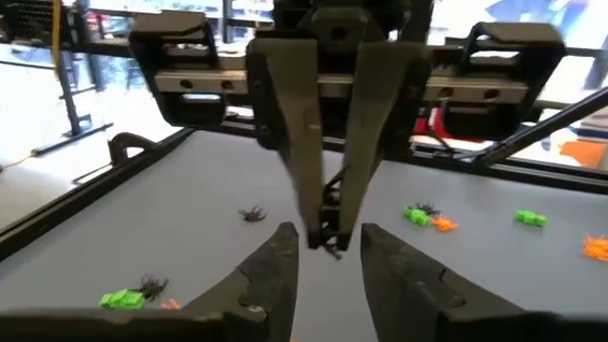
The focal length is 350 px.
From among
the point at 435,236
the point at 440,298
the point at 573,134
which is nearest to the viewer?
the point at 440,298

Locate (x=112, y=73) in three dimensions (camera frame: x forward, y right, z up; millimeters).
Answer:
(3317, -1849, 939)

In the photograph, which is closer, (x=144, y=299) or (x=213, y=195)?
(x=144, y=299)

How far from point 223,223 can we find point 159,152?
0.702ft

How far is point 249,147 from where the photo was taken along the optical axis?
61.0 cm

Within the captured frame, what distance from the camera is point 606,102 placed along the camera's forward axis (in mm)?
500

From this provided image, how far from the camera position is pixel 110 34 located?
2.125m

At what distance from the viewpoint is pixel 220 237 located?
384 mm

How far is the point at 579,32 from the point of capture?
2801mm

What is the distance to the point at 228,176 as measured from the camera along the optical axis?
0.511m

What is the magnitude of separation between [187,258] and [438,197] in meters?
0.352

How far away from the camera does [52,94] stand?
3.080 m

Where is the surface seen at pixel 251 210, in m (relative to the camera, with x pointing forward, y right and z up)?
(0.436, -0.067, -0.049)

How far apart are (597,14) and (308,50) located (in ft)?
11.719

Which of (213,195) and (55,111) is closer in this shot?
(213,195)

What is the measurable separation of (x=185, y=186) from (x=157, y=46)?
0.346 m

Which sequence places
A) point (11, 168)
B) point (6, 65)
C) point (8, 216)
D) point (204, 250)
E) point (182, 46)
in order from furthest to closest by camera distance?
point (6, 65), point (11, 168), point (8, 216), point (204, 250), point (182, 46)

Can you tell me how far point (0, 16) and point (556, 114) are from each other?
263.8 cm

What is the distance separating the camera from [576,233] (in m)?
0.448

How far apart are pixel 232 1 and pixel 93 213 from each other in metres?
3.170

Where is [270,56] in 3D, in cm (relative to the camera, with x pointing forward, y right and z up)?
(14.3, -1.4, 4.7)

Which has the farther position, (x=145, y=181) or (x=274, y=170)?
(x=274, y=170)

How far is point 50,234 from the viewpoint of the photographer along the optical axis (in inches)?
14.24
